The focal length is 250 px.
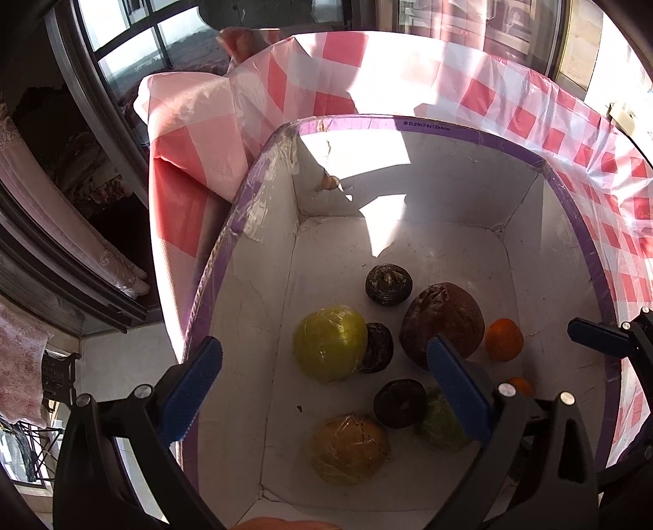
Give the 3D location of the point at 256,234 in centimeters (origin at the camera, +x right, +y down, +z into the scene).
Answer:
(-4.5, -2.2, 15.9)

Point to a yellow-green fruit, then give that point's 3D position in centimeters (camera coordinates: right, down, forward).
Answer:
(331, 343), at (0.4, 5.2, 17.1)

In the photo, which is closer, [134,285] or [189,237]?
[189,237]

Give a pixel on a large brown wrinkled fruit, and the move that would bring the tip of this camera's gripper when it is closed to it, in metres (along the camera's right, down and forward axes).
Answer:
[443, 318], offset (0.081, 0.000, 0.025)

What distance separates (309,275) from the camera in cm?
24.1

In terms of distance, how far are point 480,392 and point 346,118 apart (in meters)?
0.194

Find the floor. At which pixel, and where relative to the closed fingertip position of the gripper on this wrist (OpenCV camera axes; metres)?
[123, 359], offset (-1.077, 0.451, 0.821)

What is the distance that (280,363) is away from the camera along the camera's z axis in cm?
20.4

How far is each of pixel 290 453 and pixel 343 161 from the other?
256 millimetres

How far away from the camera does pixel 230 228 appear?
13.0 cm

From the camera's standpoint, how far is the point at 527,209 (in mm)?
188

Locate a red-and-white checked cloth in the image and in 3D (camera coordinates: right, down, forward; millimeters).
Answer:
(408, 73), at (121, -281, 269)

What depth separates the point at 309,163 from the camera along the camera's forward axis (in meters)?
0.206

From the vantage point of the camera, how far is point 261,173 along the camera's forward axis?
156mm

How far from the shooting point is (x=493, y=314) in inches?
8.08

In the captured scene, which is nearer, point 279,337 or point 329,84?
point 279,337

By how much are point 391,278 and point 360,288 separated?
0.108 ft

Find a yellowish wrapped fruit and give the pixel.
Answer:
(349, 449)

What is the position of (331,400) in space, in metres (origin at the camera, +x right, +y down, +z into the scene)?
(0.005, 0.108, 0.187)

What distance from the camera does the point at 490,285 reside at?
21.9 centimetres

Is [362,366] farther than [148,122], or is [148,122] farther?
[362,366]

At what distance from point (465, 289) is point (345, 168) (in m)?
0.163
